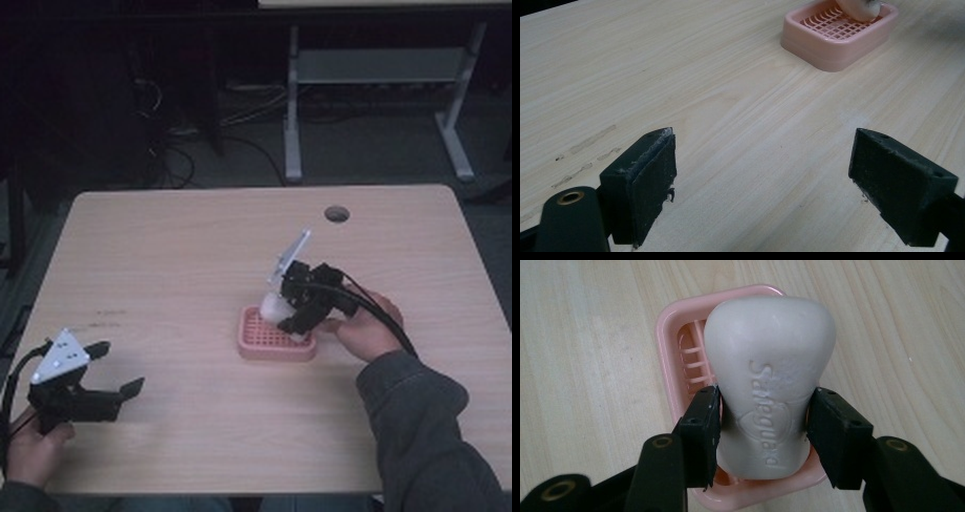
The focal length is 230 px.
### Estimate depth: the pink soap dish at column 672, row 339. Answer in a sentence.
Measured from the camera, the pink soap dish at column 672, row 339 is 131mm away.

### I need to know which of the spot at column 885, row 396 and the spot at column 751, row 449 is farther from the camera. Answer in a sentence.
Between the spot at column 885, row 396 and the spot at column 751, row 449, the one lying at greater depth is the spot at column 885, row 396.

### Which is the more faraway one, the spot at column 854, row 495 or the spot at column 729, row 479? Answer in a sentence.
Of the spot at column 854, row 495 and the spot at column 729, row 479, the more distant from the viewpoint is the spot at column 854, row 495.

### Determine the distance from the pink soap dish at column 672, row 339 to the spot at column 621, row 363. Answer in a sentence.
The 3D distance between the pink soap dish at column 672, row 339 and the spot at column 621, row 363 comes to 53mm.

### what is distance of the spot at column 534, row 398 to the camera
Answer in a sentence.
The camera's distance to the spot at column 534, row 398 comes out to 151mm.

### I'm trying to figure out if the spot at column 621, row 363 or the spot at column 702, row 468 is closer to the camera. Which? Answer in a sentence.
Comparing the spot at column 621, row 363 with the spot at column 702, row 468, the nearer to the camera is the spot at column 702, row 468.

